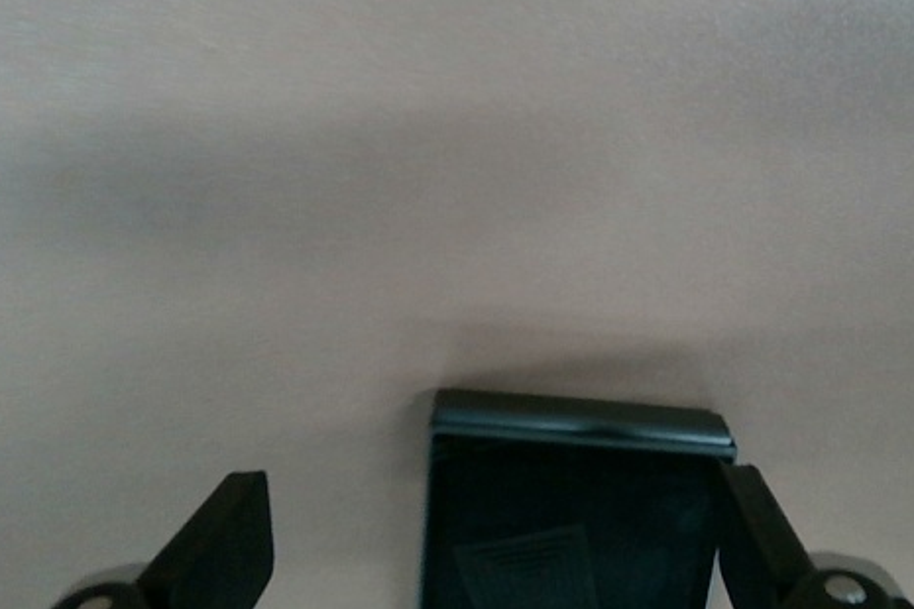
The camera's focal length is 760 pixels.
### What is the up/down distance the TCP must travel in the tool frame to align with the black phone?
Just 12 mm down.

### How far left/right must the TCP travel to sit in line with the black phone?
Roughly 17 mm right.

